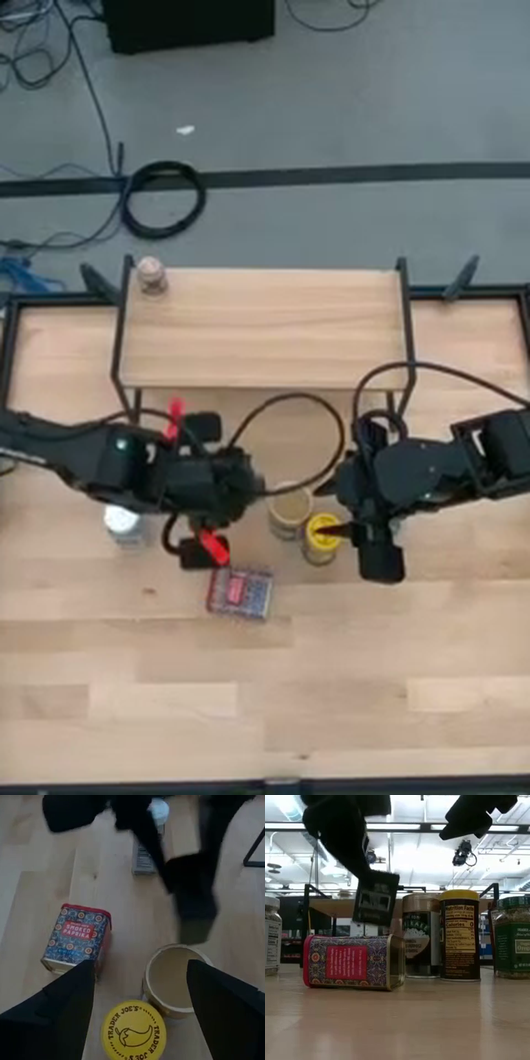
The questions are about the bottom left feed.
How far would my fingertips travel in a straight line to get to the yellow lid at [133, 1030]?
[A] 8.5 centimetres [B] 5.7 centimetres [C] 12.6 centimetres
[A]
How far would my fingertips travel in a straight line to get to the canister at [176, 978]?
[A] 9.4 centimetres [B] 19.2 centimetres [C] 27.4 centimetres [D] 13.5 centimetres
[A]
